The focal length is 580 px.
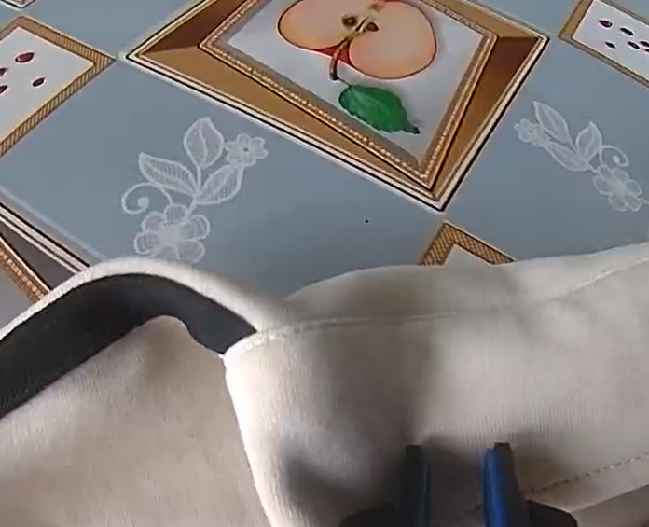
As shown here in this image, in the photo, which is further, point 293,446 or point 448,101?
point 448,101

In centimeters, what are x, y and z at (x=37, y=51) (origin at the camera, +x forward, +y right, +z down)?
(19.7, -11.7, -8.4)

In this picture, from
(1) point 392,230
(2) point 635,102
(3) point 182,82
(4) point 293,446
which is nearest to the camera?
(4) point 293,446

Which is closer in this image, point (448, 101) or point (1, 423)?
point (1, 423)

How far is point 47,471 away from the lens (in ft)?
0.346

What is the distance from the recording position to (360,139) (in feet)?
0.615

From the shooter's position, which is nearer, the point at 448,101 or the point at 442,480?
the point at 442,480

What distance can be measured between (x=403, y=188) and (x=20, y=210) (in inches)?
4.72

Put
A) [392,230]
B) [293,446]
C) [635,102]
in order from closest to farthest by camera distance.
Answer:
[293,446] → [392,230] → [635,102]

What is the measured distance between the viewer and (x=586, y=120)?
0.691 feet

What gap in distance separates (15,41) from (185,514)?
19.6cm

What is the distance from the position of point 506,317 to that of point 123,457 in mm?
90

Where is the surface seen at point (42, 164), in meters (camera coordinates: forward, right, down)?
(0.168, -0.092, -0.033)

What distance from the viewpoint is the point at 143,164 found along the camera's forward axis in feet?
0.563

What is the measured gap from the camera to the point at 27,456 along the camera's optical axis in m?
0.105

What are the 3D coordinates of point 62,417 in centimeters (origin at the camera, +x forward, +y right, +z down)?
(10.9, -5.6, 3.0)

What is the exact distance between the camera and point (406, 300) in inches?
4.98

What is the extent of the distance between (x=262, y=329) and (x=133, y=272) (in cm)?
2.9

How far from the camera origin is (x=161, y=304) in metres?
0.114

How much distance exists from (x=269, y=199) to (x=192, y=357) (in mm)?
65

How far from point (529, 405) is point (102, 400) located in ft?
0.299

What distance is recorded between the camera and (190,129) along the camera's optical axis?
0.182 m

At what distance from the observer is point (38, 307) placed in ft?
0.361
